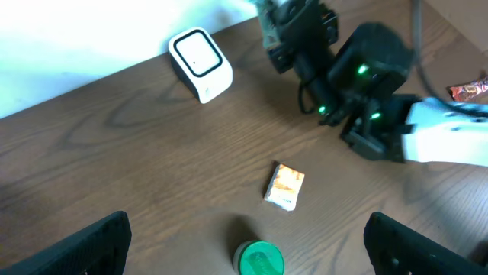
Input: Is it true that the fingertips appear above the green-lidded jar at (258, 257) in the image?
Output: Yep
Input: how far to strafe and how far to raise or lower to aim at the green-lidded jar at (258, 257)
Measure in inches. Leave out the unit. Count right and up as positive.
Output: 0.7, -9.5
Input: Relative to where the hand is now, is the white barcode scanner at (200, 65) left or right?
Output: left
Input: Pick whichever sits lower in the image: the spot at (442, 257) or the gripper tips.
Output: The spot at (442, 257)
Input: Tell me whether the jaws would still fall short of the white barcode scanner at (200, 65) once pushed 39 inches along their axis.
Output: Nope
